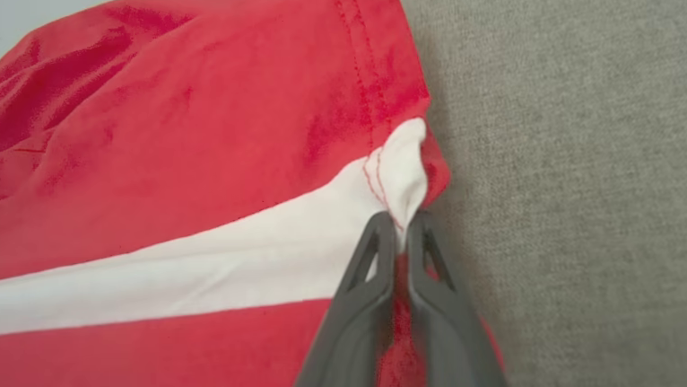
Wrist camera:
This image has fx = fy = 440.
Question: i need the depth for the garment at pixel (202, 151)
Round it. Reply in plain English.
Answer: That's 6 in.

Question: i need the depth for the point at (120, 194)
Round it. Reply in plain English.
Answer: That's 7 in.

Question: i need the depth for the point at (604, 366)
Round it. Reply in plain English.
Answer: That's 3 in.

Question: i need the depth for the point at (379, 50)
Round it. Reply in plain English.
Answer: That's 5 in.

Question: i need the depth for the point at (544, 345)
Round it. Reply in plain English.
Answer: That's 4 in.

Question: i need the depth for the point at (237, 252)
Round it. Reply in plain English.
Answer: That's 5 in.

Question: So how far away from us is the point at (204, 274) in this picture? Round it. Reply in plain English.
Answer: Around 6 in.

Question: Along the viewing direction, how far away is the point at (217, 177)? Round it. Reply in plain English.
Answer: Maybe 6 in.

